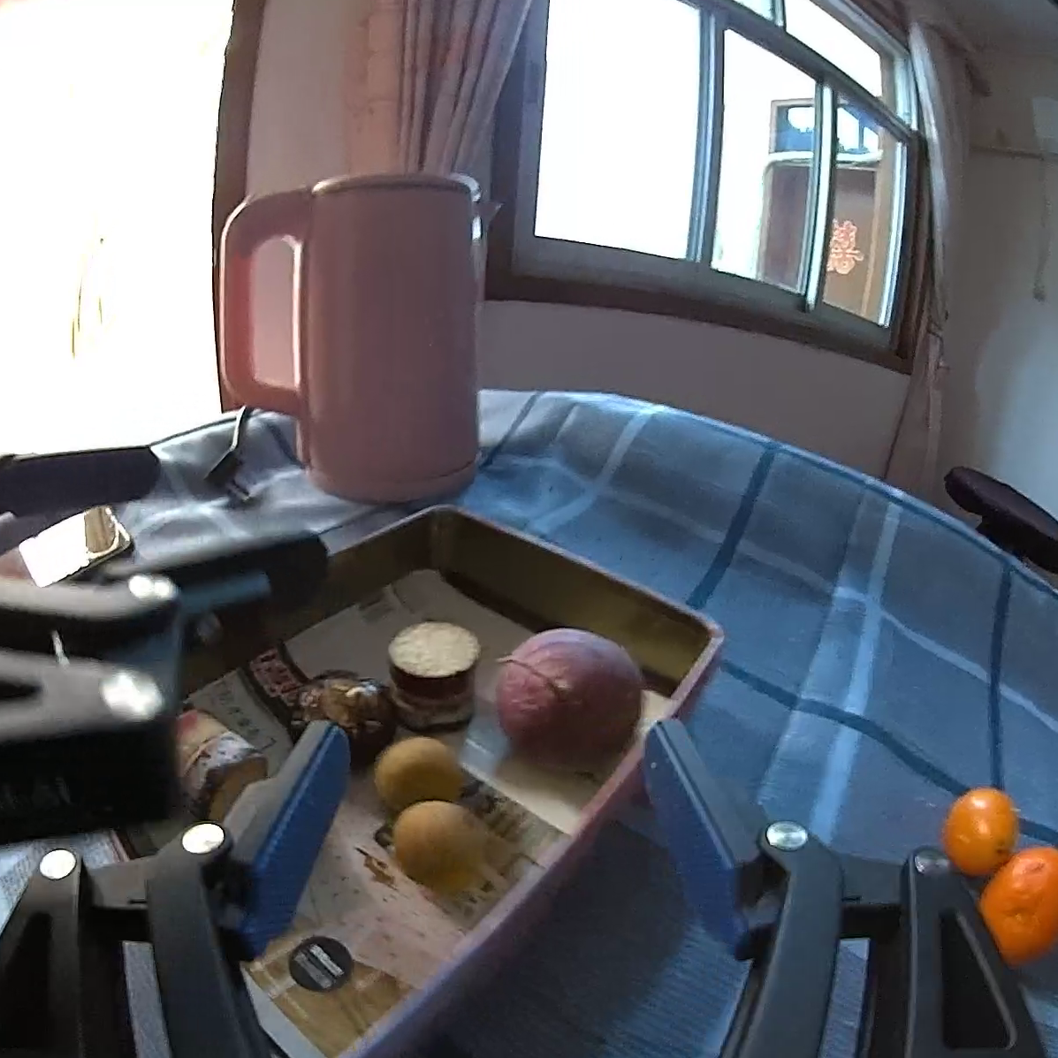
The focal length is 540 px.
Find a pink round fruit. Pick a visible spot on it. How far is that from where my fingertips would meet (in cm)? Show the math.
Where the fingertips would meet: pixel (495, 739), depth ≈ 12.9 cm
Pink round fruit: pixel (569, 688), depth ≈ 16.3 cm
Ahead = object depth − fingertip depth = 16.3 − 12.9 = 3.4 cm
Right of the fingertips ≈ 2.3 cm
Down from the fingertips ≈ -0.6 cm
Straight-line distance = √(ahead² + right² + down²) = √(3.4² + 2.3² + (-0.6)²) = 4.1 cm
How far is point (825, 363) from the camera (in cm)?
144.7
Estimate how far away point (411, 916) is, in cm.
14.0
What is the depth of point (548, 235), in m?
1.034
